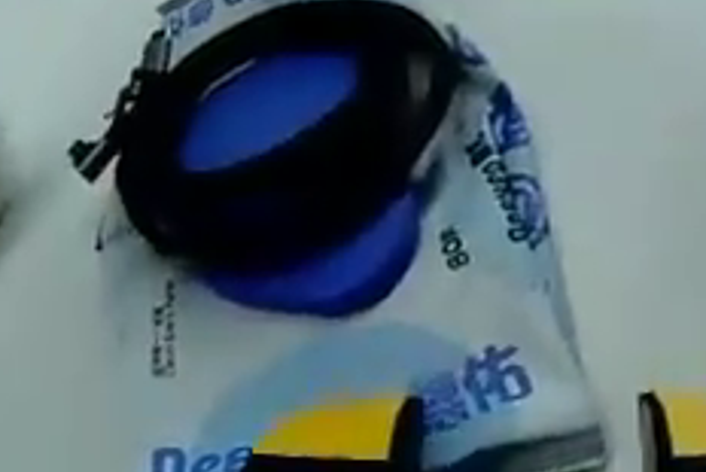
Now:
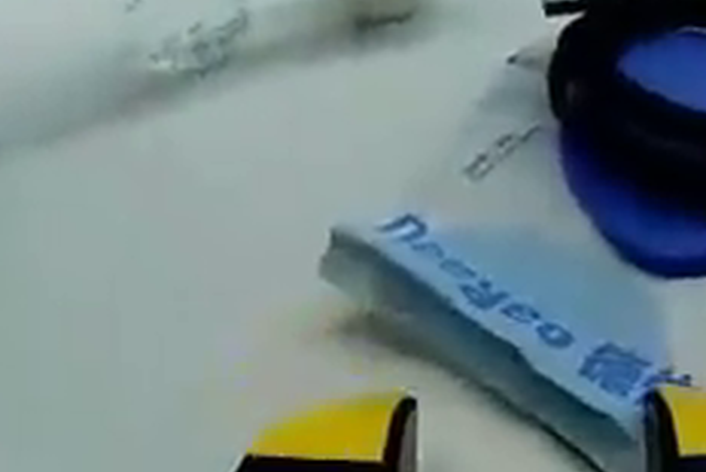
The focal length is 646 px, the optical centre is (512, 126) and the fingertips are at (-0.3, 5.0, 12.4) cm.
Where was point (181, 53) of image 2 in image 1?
out of view
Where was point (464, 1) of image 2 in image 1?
[42, 165]
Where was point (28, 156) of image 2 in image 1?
out of view
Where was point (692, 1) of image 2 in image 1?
[195, 64]
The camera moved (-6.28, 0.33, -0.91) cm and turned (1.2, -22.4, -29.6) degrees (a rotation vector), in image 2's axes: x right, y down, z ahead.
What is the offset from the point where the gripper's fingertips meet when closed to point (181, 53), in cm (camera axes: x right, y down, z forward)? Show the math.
In image 1: out of view, so can't triangulate
Estimated depth ~ 25.0 cm
Right of the camera ~ -14.3 cm
Down from the camera ~ -3.2 cm
From the fingertips = (right, down, depth) - fingertips = (-14.3, -3.2, 25.0) - (-0.3, 5.0, 12.4) = (-14.0, -8.2, 12.6) cm
Between the fingers? no
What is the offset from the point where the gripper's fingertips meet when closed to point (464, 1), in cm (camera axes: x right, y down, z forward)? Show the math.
In image 1: (42, 165)
Lens distortion: too large to triangulate
Estimated depth ~ 28.0 cm
Right of the camera = (x - centre x) * depth / focal length = (464 - 512) * 28.0 / 646 = -2.1 cm
Down from the camera = (y - centre y) * depth / focal length = (1 - 126) * 28.0 / 646 = -5.4 cm
From the fingertips = (right, down, depth) - fingertips = (-2.1, -5.4, 28.0) - (-0.3, 5.0, 12.4) = (-1.8, -10.4, 15.6) cm
Between the fingers? no
